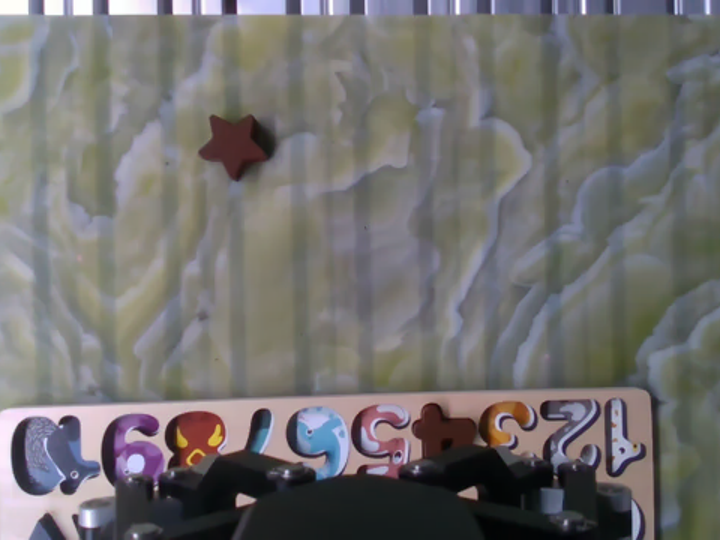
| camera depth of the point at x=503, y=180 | 423mm. |
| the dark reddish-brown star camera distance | 409mm. |
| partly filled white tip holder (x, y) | No partly filled white tip holder in view. |
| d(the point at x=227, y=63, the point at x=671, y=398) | 347mm. |
